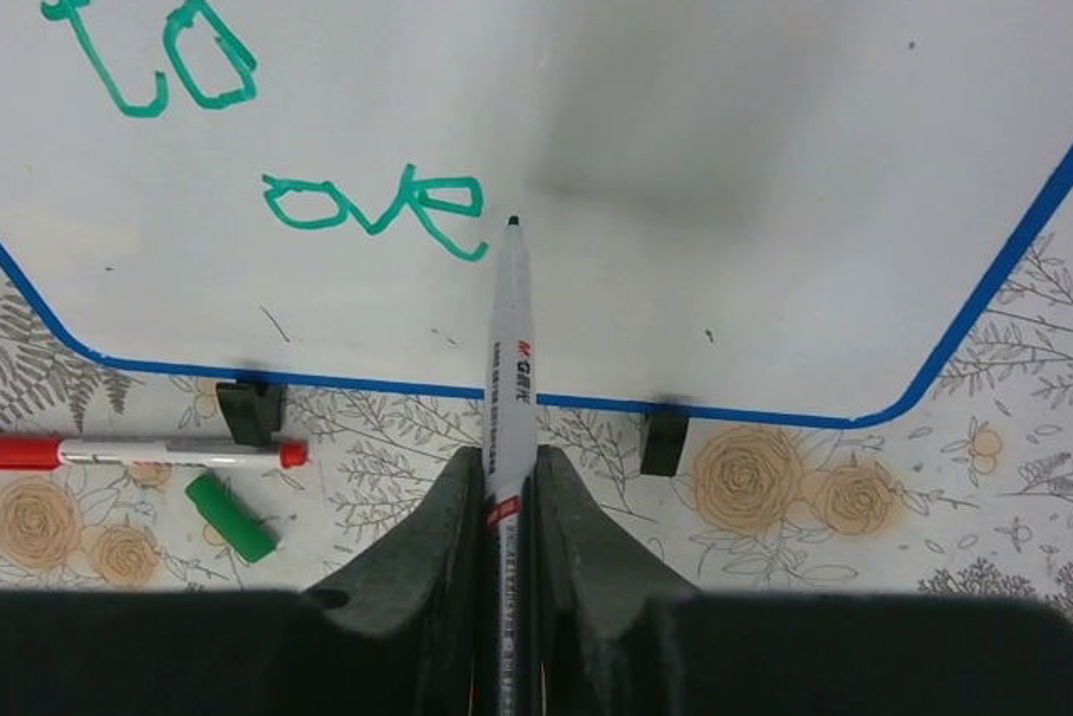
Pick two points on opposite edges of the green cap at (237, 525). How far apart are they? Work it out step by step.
Physical size ≈ 4.1 cm
Endpoints: (192, 481), (266, 554)
Size in the image = √((266 − 192)² + (554 − 481)²) = 104 px
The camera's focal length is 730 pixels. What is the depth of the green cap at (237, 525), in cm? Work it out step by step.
Distance from the camera = focal length × physical size / size in the image = 730 × 4.1 / 104 = 28.8 cm
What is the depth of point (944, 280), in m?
0.194
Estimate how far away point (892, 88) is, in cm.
15.4
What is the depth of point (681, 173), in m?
0.180
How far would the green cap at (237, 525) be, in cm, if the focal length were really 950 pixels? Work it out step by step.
Distance from the camera = focal length × physical size / size in the image = 950 × 4.1 / 104 = 37.5 cm
